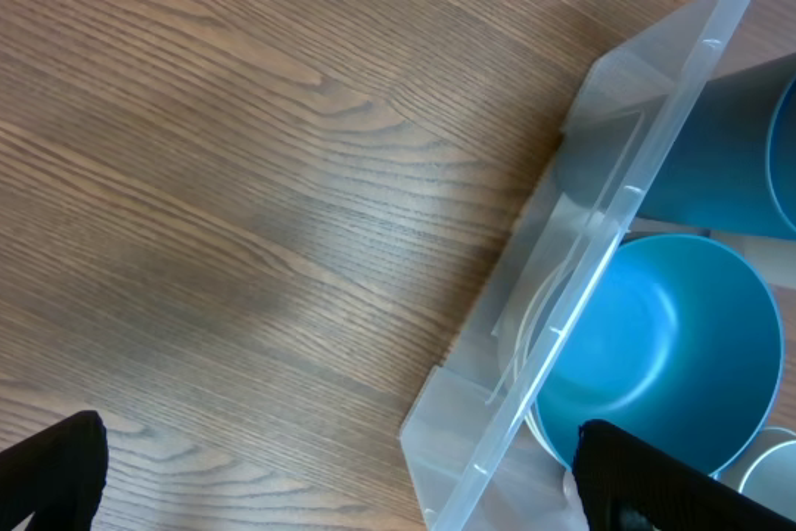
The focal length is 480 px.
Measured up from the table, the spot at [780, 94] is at 0.175 m.
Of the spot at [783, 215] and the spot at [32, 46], the spot at [32, 46] is lower.
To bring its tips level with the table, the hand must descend 0.260 m.
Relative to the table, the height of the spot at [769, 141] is 0.176 m.
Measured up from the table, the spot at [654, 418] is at 0.051 m.
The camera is 0.350 m above the table.
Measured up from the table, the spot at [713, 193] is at 0.146 m.
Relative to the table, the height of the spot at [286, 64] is 0.000 m.
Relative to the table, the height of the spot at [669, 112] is 0.132 m.
